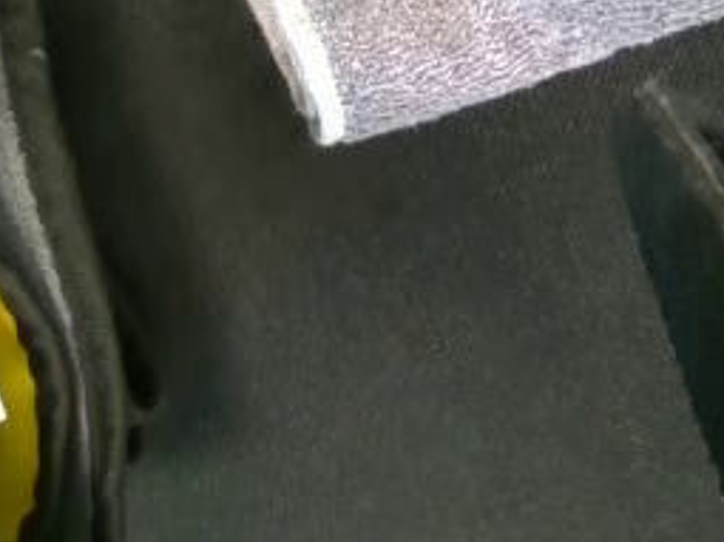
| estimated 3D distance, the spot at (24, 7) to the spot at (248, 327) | 95 millimetres. |
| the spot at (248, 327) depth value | 224 millimetres. |
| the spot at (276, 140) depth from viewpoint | 211 millimetres. |
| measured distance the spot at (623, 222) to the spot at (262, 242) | 83 millimetres. |
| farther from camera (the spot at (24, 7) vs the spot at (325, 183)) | The spot at (325, 183). |
